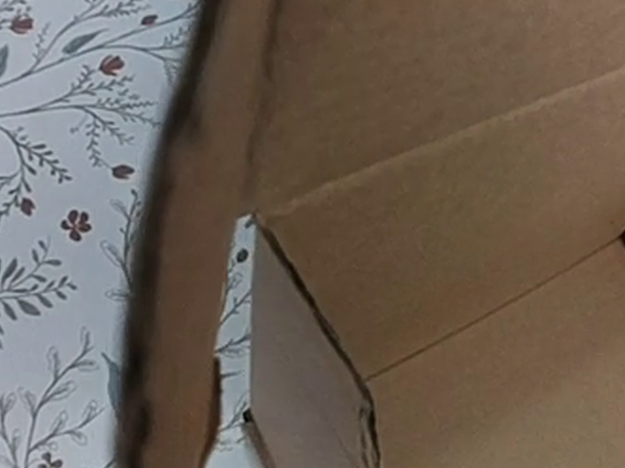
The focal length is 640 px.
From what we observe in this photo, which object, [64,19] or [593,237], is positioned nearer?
[593,237]

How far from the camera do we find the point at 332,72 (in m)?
0.074

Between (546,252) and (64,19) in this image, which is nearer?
(546,252)

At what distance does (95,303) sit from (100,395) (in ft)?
0.154

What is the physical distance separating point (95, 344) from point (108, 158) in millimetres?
104

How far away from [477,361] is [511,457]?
2.05 inches

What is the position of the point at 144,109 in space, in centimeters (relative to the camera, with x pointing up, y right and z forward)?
(7.1, -9.9, 36.0)

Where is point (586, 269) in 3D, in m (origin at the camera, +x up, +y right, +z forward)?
(-0.022, 0.154, 0.340)

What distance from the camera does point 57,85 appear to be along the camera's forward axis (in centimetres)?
36.0

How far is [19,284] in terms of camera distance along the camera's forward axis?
0.312m

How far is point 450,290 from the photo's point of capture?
22.0 centimetres

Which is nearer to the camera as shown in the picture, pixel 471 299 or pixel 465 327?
pixel 471 299

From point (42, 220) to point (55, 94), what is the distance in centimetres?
8.1

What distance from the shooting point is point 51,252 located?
321mm

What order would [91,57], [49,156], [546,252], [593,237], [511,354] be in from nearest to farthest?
[546,252], [593,237], [511,354], [49,156], [91,57]

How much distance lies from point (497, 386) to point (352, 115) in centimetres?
25.7

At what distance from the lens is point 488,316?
323mm

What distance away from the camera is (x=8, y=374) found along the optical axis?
29.3 cm

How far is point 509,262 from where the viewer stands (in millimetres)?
226

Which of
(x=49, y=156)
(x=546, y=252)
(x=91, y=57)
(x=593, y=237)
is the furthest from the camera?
(x=91, y=57)

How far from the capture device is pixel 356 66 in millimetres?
75

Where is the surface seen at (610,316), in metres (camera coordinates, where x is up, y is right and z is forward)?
(-0.049, 0.166, 0.331)

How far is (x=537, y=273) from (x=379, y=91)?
233mm
